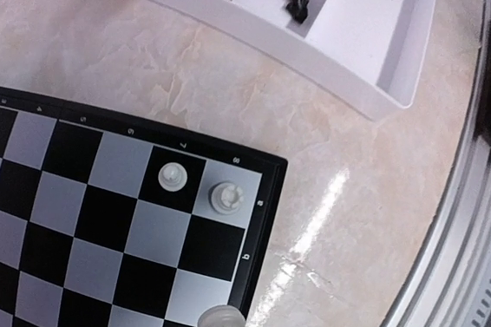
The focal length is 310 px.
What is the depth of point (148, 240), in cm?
16.6
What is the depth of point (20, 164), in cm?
15.8
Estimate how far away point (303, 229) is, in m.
0.195
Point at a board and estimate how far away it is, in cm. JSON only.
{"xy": [88, 269], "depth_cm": 16.1}
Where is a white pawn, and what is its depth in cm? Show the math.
Pixel: (226, 195)
Endpoints: (210, 198), (243, 198)
Size in the image = 243 - 210 = 33 px
Real size ~ 1.8 cm
Distance from the camera = focal length * real size / size in the image = 310 * 1.8 / 33 = 16.9 cm
